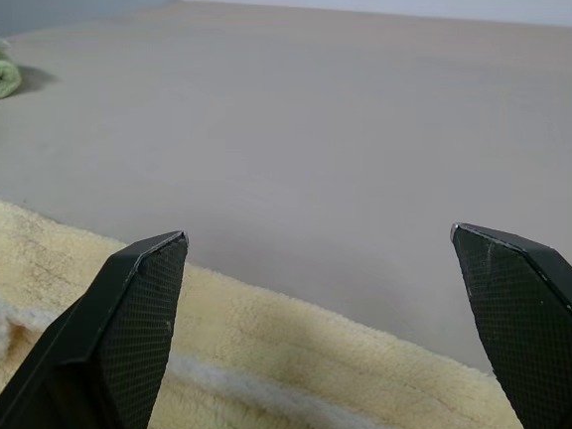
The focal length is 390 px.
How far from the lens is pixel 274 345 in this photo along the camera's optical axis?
0.455ft

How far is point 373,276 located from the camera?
16.4cm

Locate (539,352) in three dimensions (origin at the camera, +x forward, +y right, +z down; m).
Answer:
(0.068, 0.045, 0.024)

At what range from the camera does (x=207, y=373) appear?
0.133 meters

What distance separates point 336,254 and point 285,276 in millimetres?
26

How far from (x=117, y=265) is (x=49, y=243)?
14.0 centimetres

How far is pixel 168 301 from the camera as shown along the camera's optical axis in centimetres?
8.8

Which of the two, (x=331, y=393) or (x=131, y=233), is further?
(x=131, y=233)

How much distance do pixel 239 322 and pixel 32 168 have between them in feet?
0.703

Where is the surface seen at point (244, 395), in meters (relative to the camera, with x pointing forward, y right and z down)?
(0.126, -0.013, 0.059)

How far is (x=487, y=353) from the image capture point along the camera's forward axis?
8.5 centimetres

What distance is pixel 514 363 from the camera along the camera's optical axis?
0.248ft

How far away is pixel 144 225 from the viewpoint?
0.206 metres

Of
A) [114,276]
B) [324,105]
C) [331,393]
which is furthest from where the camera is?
[324,105]

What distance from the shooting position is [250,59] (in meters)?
0.452

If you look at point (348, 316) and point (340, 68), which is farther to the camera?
point (340, 68)

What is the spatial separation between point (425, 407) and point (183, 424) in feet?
0.246

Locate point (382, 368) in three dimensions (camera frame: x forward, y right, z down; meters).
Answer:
(0.129, 0.032, 0.051)

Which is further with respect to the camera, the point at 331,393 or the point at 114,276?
the point at 331,393

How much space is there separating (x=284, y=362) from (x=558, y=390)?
0.282ft

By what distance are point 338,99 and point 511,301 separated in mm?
275

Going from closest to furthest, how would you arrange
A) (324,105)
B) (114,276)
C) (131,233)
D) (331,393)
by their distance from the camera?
1. (114,276)
2. (331,393)
3. (131,233)
4. (324,105)

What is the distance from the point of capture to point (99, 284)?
0.228 feet
